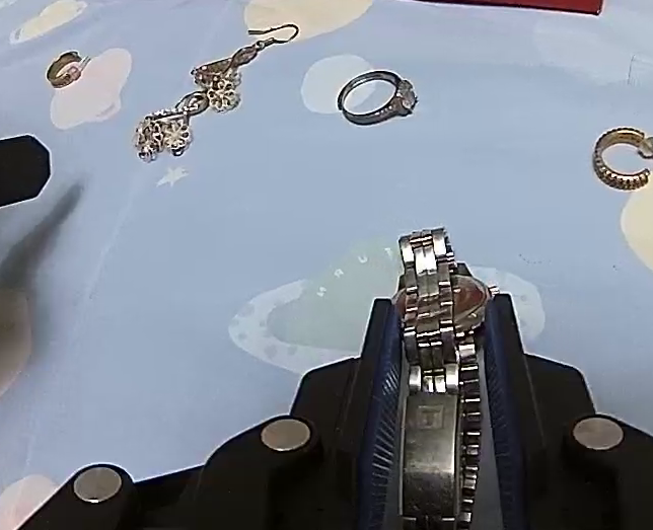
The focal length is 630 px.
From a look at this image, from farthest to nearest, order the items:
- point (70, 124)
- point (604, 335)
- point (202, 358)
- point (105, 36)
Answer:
point (105, 36), point (70, 124), point (202, 358), point (604, 335)

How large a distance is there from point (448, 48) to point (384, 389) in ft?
0.42

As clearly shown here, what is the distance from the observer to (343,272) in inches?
6.24

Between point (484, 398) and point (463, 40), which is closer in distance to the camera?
point (484, 398)

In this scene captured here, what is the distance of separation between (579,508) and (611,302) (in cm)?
7.5

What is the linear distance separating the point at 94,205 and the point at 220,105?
54 mm

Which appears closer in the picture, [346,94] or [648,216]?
[648,216]

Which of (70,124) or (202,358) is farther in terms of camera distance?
(70,124)

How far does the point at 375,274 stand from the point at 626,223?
0.06 meters

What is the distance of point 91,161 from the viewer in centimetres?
20.8

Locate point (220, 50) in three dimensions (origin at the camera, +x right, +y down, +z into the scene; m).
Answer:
(-0.041, -0.077, 0.218)

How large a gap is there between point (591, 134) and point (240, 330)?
0.352 ft

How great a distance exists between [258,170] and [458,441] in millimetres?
104

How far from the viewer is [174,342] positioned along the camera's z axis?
16.3 centimetres

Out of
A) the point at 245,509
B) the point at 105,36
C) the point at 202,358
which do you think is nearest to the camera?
the point at 245,509

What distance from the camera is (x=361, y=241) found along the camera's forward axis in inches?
6.36

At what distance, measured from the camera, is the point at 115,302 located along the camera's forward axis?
17.5 cm

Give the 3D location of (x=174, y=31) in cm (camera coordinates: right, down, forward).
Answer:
(-6.3, -9.0, 23.3)

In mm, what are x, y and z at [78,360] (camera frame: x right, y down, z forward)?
(-71, 29, 168)

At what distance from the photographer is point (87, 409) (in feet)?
0.52

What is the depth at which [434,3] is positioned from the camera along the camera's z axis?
0.20 metres

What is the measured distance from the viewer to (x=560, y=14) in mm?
181

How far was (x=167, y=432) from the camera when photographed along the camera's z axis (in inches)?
5.92
